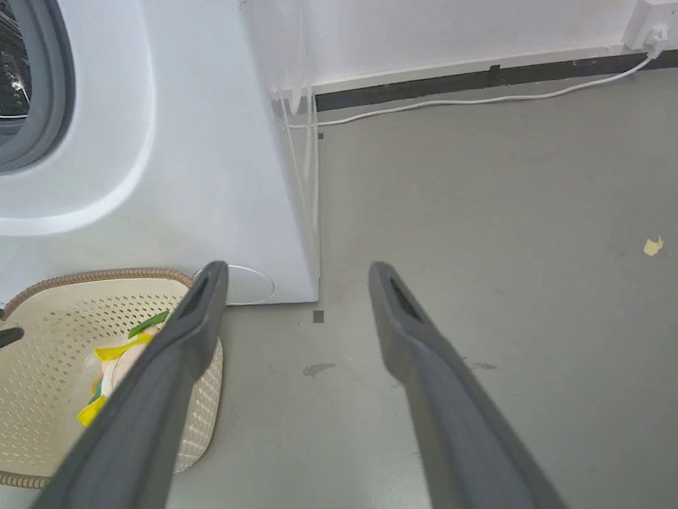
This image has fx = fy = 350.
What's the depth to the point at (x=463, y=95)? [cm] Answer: 82.5 cm
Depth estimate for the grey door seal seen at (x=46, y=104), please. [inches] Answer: 10.3 in
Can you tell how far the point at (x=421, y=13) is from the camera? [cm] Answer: 70.5 cm
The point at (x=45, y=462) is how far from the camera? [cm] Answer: 39.6 cm
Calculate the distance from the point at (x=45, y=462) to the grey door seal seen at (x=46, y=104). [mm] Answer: 444 mm
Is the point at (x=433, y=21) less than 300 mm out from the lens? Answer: No
